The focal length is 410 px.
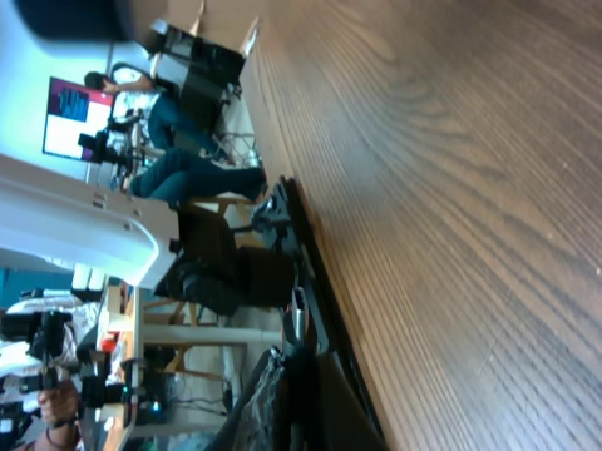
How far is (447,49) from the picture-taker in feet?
1.092

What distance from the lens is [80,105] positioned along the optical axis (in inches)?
103.37

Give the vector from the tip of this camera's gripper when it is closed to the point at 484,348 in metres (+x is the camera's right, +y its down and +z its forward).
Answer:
(0.117, 0.046, 0.166)

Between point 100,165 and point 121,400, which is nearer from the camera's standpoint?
point 121,400

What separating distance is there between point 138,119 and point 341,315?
110.97 inches

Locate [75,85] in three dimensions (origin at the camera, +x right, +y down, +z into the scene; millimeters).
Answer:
(-1437, -894, 2609)

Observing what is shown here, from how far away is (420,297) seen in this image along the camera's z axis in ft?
1.030

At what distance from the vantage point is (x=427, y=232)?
1.048 feet

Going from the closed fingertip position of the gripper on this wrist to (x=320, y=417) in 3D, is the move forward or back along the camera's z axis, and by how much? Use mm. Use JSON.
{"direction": "back", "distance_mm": 30}

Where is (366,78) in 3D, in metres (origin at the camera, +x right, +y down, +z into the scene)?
(0.070, -0.156, 0.427)

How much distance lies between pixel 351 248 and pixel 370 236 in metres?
0.030

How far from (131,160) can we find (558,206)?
251.7cm

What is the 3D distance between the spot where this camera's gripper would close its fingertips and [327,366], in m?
0.013

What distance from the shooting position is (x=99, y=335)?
180.0 centimetres

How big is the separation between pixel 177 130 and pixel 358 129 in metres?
3.498

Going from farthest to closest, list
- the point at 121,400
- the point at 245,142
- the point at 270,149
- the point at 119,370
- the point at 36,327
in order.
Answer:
the point at 245,142 > the point at 119,370 > the point at 121,400 > the point at 36,327 > the point at 270,149

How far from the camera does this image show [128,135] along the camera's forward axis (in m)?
2.627

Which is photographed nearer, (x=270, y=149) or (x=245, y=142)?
(x=270, y=149)

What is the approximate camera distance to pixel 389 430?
32.0cm

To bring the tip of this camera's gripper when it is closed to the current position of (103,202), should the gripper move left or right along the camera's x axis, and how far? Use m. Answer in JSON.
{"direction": "left", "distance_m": 0.152}

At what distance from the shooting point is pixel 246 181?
2164mm

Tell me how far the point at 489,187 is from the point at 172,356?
122.25 inches

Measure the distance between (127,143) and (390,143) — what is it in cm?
252.3

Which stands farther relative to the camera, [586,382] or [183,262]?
[183,262]

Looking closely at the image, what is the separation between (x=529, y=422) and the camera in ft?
0.749

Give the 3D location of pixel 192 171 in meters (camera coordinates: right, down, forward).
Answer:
(-0.519, -0.262, 1.965)

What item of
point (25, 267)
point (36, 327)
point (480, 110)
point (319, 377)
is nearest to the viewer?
point (319, 377)
